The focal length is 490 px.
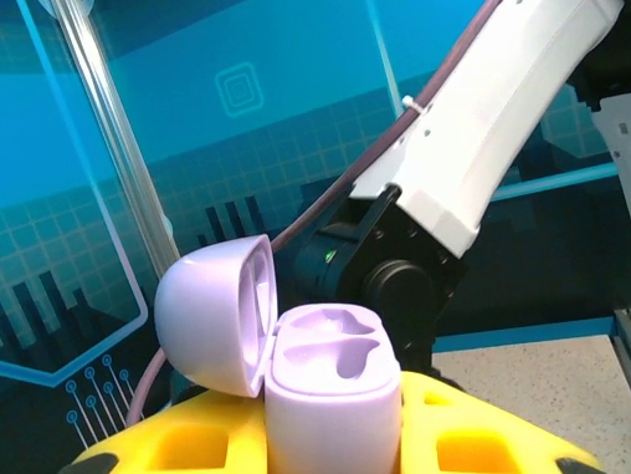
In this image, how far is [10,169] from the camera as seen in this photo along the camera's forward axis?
2.327 ft

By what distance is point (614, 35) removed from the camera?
11.19 inches

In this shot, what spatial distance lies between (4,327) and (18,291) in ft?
0.171

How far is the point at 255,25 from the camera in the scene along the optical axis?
74.6 cm

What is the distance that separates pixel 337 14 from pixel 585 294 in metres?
0.549

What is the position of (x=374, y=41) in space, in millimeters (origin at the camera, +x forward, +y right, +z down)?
(694, 86, -284)

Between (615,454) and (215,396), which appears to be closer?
(215,396)

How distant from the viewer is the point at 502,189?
0.693 m

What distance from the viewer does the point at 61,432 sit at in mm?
704

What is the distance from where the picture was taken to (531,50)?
25.0 cm

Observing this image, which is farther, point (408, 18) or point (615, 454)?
point (408, 18)

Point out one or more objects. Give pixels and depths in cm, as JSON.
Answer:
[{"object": "lid", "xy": [219, 316], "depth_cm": 6.7}]

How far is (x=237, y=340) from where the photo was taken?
6.6 centimetres

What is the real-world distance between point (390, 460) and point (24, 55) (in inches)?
35.19

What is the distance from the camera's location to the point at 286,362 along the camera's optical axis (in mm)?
70

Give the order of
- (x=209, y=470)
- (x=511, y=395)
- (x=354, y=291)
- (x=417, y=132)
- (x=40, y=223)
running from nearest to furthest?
(x=209, y=470) < (x=354, y=291) < (x=417, y=132) < (x=511, y=395) < (x=40, y=223)

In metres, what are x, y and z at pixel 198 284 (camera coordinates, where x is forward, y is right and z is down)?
(0.070, -0.017, 0.007)

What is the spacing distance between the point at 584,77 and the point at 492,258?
0.441m
